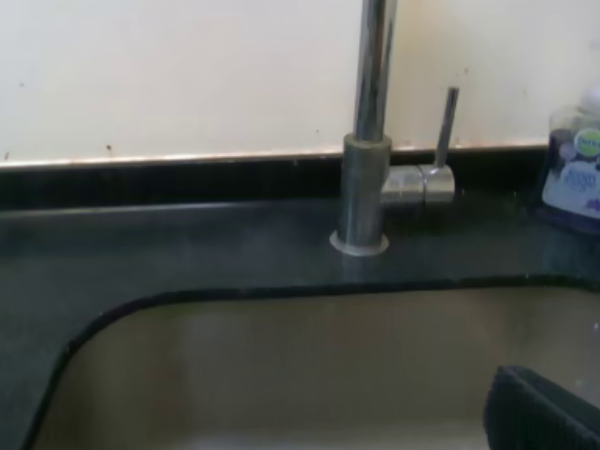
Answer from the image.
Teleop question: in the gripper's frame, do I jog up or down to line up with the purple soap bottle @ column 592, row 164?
Down.

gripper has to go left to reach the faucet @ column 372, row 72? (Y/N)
N.

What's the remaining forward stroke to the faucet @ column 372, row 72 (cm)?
28.6 cm.

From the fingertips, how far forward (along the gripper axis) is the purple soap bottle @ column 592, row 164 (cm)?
29.9 cm.

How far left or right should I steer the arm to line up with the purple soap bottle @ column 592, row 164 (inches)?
Right 10.8 in.

